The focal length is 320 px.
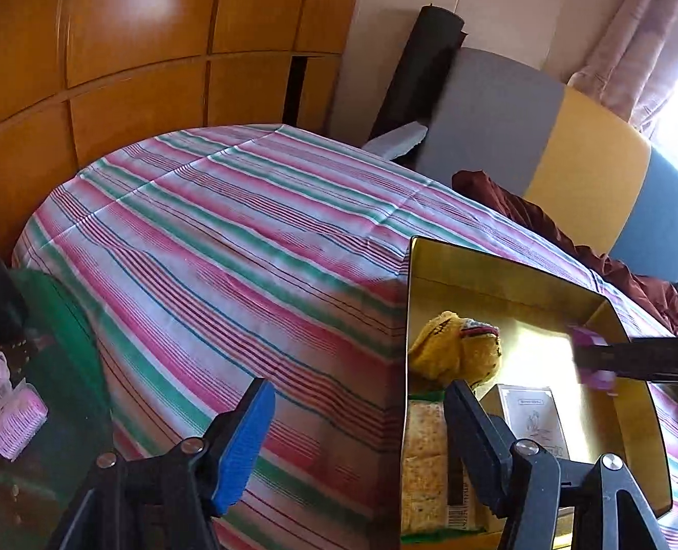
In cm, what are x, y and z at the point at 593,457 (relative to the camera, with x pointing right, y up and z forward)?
(24.4, -17.1, 18.7)

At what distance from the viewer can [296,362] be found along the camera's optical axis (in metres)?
0.235

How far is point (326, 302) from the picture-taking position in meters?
0.288

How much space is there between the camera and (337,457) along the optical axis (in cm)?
18.3

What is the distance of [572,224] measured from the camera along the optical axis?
83.3cm

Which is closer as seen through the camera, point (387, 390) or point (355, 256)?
point (387, 390)

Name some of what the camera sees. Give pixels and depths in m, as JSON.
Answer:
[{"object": "white carton", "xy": [534, 418], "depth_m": 0.158}, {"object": "tabletop", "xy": [237, 249], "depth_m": 0.320}]

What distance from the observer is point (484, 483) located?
66mm

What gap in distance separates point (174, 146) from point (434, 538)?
67.6cm

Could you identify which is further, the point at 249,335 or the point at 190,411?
the point at 249,335

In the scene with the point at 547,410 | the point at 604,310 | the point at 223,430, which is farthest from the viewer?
the point at 604,310

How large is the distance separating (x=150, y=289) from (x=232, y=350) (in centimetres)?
11.1

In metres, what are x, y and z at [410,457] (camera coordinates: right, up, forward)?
(0.043, -0.112, 0.167)

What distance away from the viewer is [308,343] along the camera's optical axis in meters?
0.250

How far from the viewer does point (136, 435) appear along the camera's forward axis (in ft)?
0.550

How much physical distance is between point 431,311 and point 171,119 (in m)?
0.759

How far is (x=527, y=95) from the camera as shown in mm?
764

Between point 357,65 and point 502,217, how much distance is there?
3.713 ft
